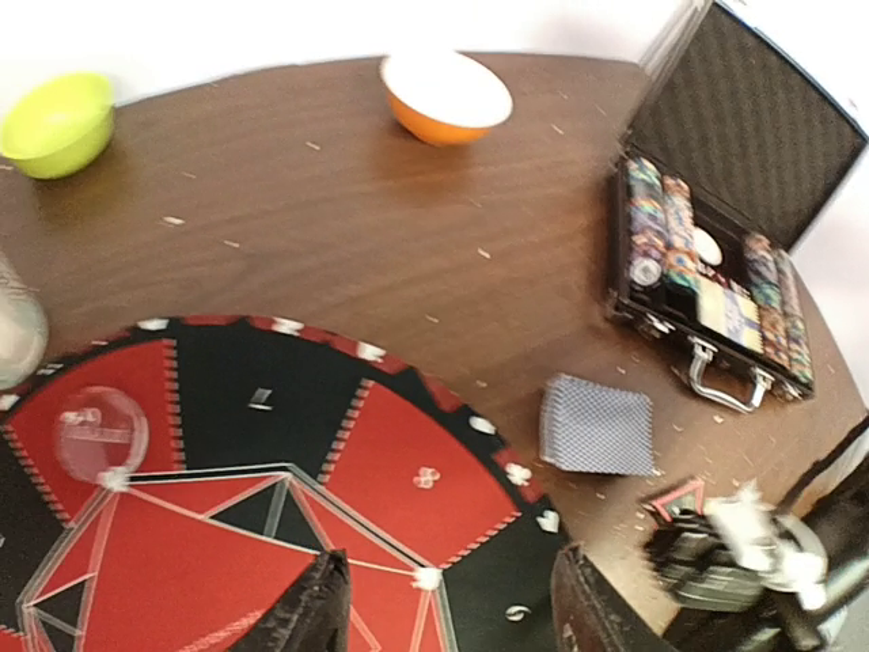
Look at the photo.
> Which way in the image should the gripper move, vertically, to back off from the orange bowl @ (448, 98)? Reply with up or down.
Down
> Tell me: which way should the gripper move sideways to avoid the shiny metal handle, left or right?
Left
> From the camera's view, compared with the orange bowl @ (448, 98), is the shiny metal handle right or left?
Right
> With respect to the orange bowl @ (448, 98), does the shiny metal handle appear down or up in the frame?
Down
> After the gripper moves 0.7 m in its pointing direction, are the fingertips beyond the point level with the shiny metal handle? Return a boolean.
True
> Moving forward 0.2 m, would the gripper's fingertips go farther than the orange bowl @ (448, 98)? Return a boolean.
False
